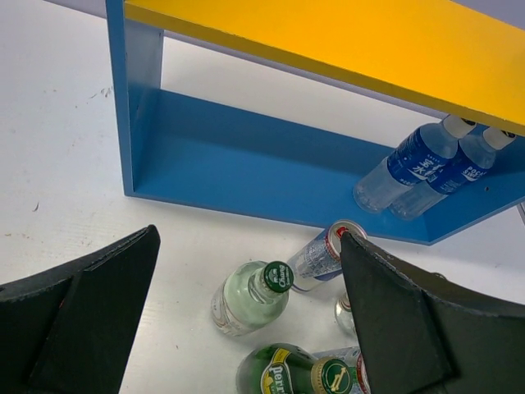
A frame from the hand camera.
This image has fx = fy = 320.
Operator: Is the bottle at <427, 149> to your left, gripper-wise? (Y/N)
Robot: N
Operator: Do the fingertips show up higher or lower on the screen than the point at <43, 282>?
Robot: The fingertips are higher in the image.
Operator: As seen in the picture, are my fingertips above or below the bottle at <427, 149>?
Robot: In the picture, the fingertips are below the bottle at <427, 149>.
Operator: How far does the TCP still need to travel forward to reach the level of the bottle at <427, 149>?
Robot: 0.229 meters along the approach axis.
